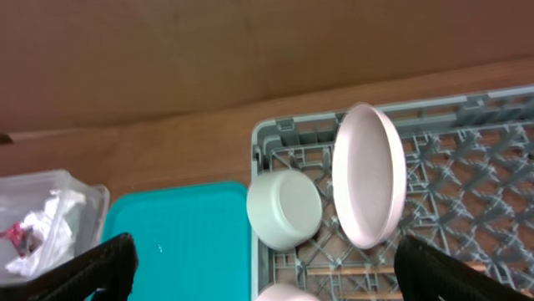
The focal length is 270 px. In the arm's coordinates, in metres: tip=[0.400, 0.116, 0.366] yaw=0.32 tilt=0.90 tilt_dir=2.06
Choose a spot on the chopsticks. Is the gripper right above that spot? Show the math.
Chopsticks: at (350, 269)
Where the gripper would land: (313, 275)
Gap right in the image ≈ 0.056 m
Gap up in the image ≈ 0.008 m
Image right, in the arm's axes = (cos(yaw), sin(yaw)) = (cos(0.32), sin(0.32)) = (0.949, 0.315)
Image up, in the arm's axes = (-sin(yaw), cos(yaw)) = (-0.315, 0.949)
Move = gap right × image right + gap up × image up = 0.056 × (0.949, 0.315) + 0.008 × (-0.315, 0.949) = (0.051, 0.025) m
Target = tip + move = (0.400, 0.116) + (0.051, 0.025) = (0.451, 0.141) m
Length of the move = √(0.051² + 0.025²) = 0.057 m
Lined up (within 0.02 m)? 0.057 ≥ 0.02, so no
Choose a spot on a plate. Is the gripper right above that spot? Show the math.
Plate: at (370, 175)
Where the gripper would land: (313, 275)
Gap right in the image ≈ 0.086 m
Gap up in the image ≈ 0.117 m
Image right, in the arm's axes = (cos(yaw), sin(yaw)) = (cos(0.32), sin(0.32)) = (0.949, 0.315)
Image up, in the arm's axes = (-sin(yaw), cos(yaw)) = (-0.315, 0.949)
Move = gap right × image right + gap up × image up = 0.086 × (0.949, 0.315) + 0.117 × (-0.315, 0.949) = (0.045, 0.138) m
Target = tip + move = (0.400, 0.116) + (0.045, 0.138) = (0.445, 0.254) m
Length of the move = √(0.045² + 0.138²) = 0.145 m
Lined up (within 0.02 m)? 0.145 ≥ 0.02, so no
